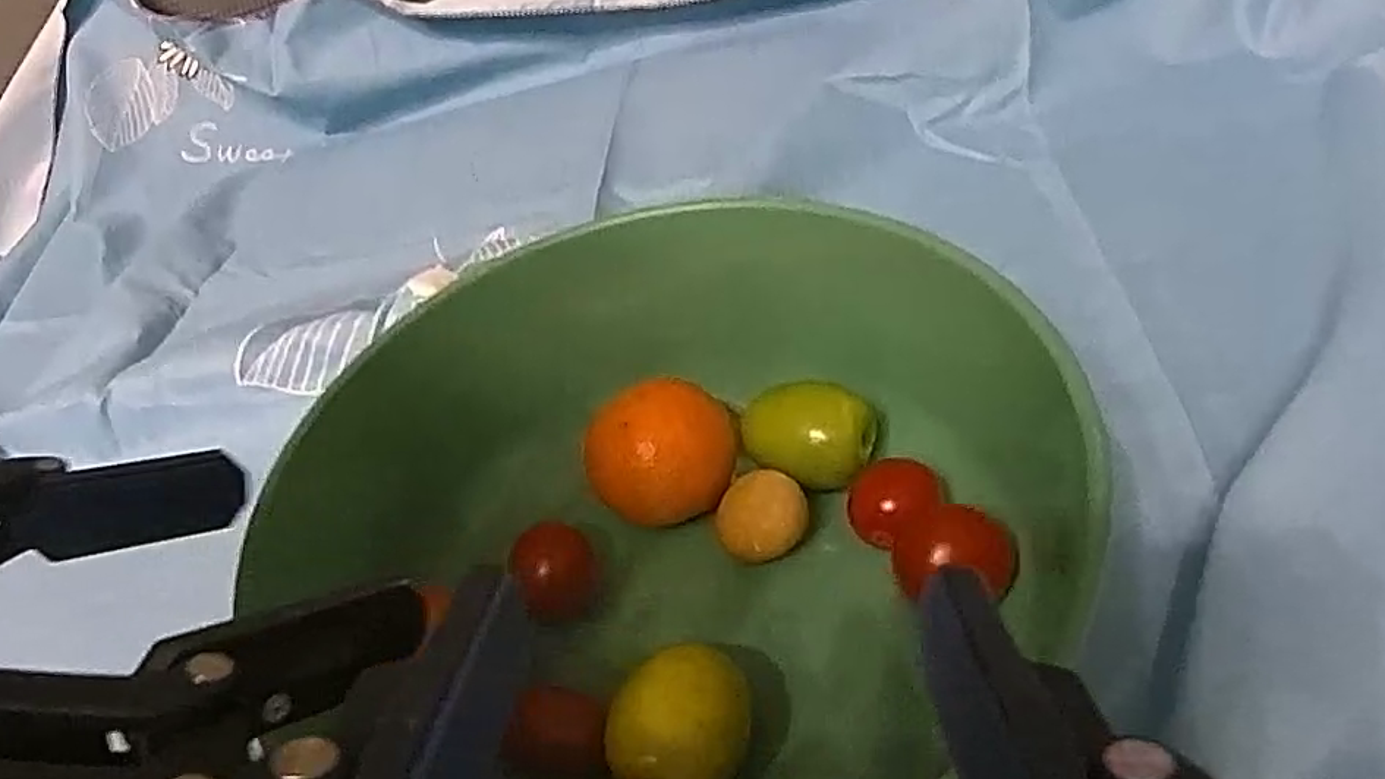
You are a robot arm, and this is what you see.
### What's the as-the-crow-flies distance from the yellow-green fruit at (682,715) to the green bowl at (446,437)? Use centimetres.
12.4 cm.

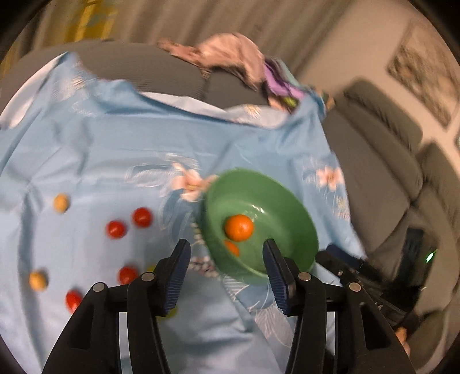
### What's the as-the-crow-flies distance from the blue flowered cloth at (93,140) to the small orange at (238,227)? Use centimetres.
35.3 cm.

